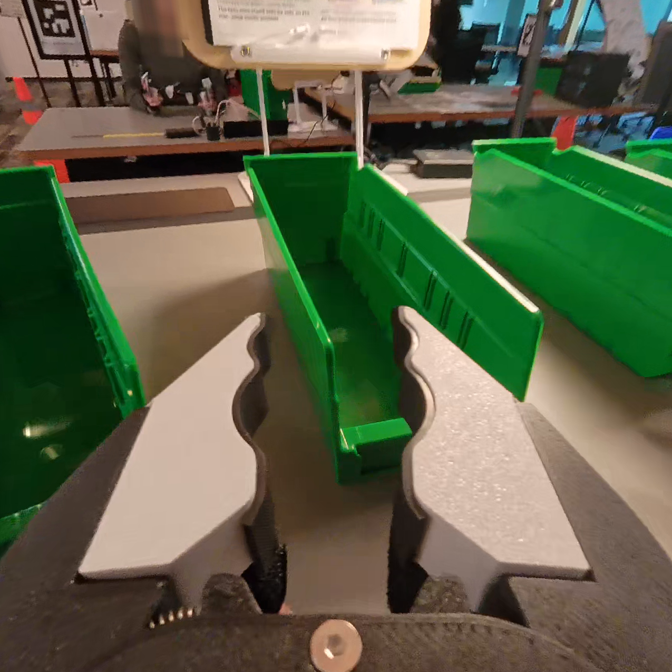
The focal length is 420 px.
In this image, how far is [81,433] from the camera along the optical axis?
25.4 centimetres

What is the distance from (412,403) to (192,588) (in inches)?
2.39

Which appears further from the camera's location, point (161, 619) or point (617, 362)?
point (617, 362)

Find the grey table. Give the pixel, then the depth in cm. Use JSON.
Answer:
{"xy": [650, 486], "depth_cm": 24.2}

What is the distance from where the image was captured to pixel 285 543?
0.206 metres

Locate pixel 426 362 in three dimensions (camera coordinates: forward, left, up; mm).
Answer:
(106, -23, -7)

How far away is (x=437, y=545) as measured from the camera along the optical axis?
66mm

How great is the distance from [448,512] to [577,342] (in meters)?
0.340

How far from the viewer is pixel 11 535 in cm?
15.3

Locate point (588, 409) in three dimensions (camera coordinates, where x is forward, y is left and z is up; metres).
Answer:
(0.291, -0.175, -0.053)

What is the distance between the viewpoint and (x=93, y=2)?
15.643 ft

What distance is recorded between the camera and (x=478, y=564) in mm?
62

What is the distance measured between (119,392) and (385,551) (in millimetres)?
151

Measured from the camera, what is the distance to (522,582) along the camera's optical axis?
5.9 centimetres

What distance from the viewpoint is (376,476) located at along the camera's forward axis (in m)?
0.217

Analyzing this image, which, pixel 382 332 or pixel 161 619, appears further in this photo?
pixel 382 332

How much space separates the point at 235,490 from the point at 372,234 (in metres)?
0.322

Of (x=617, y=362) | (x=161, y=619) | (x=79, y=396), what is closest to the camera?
(x=161, y=619)

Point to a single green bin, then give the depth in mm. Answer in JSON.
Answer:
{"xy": [381, 294], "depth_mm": 356}
